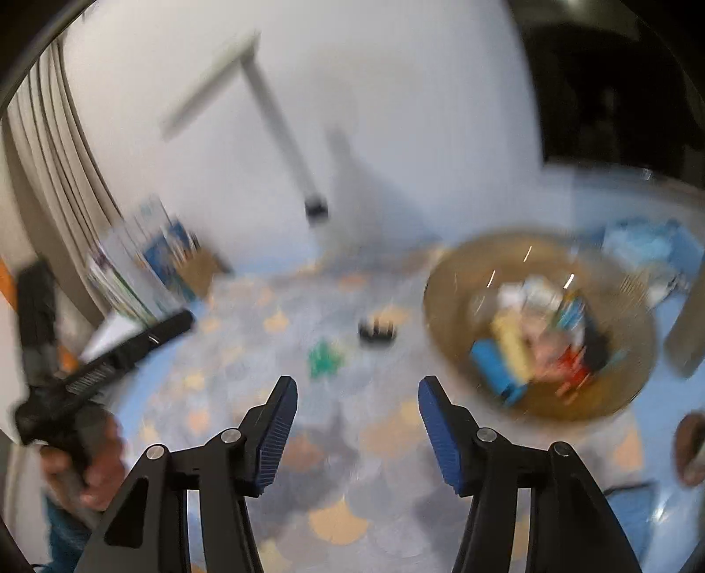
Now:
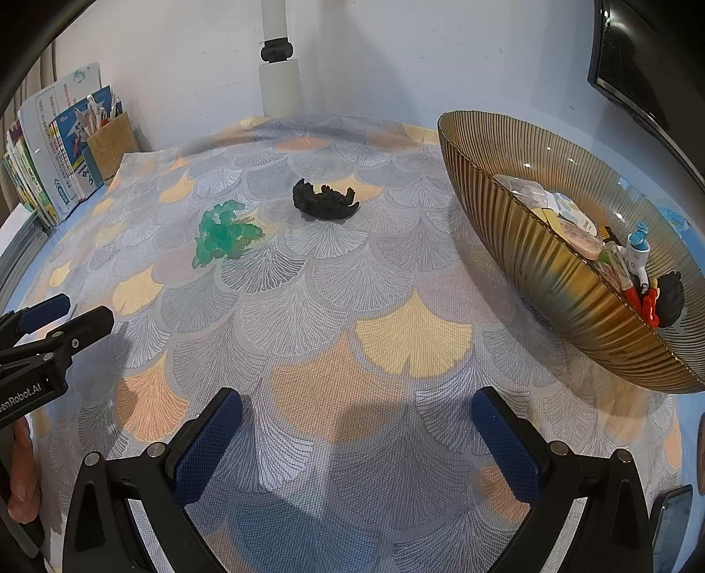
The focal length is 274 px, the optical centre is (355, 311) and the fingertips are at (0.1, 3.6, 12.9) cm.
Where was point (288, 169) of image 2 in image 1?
[350, 306]
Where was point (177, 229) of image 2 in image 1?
[291, 355]
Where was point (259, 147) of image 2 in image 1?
[326, 289]
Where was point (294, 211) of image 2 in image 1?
[361, 340]
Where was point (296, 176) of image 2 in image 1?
[356, 312]
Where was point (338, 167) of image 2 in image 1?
[380, 299]
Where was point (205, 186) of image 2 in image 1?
[298, 321]
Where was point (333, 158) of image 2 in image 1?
[376, 291]
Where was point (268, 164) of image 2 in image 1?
[336, 304]
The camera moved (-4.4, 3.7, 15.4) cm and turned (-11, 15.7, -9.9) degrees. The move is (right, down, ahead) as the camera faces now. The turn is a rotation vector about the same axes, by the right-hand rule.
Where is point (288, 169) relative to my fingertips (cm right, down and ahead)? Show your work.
Same point in image 1: (350, 306)
Lens distortion: too large to triangulate
Depth by eye ≈ 21.4 cm
Right of the camera ≈ -6.0 cm
Down from the camera ≈ -12.7 cm
Offset = (right, down, depth) − fingertips = (-6.0, -12.7, 21.4) − (0.1, 3.6, 12.9) = (-6.1, -16.3, 8.5) cm
Would the fingertips close on that exact spot? no
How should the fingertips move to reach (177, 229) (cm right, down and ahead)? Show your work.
Same point in image 1: (291, 355)
Lens distortion: too large to triangulate
Depth by eye ≈ 18.8 cm
Right of the camera ≈ -15.1 cm
Down from the camera ≈ -6.9 cm
Offset = (right, down, depth) − fingertips = (-15.1, -6.9, 18.8) − (0.1, 3.6, 12.9) = (-15.2, -10.5, 5.9) cm
Would the fingertips close on that exact spot? no
